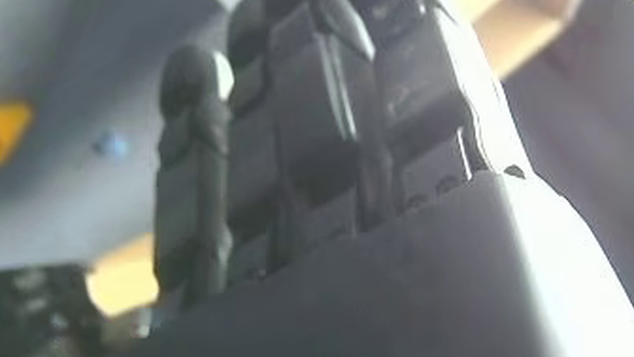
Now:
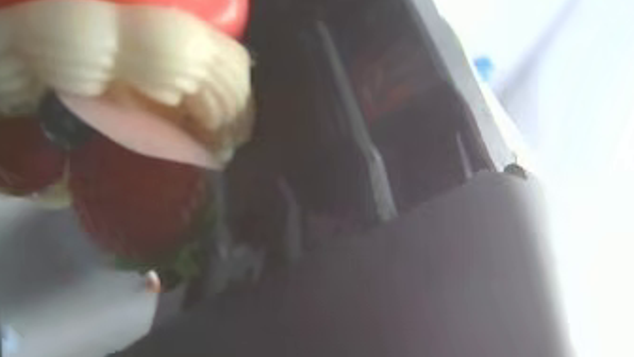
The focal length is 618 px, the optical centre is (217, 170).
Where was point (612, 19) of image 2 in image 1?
out of view
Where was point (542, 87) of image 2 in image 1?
out of view
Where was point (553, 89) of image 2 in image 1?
out of view
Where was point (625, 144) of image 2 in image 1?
out of view
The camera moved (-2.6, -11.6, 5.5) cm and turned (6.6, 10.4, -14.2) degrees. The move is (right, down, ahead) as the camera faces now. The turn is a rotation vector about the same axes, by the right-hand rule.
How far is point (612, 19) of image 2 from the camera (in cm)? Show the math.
In image 1: out of view, so can't triangulate
Estimated depth ≈ 32.8 cm
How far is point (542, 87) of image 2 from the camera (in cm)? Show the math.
In image 1: out of view, so can't triangulate
Estimated depth ≈ 41.6 cm
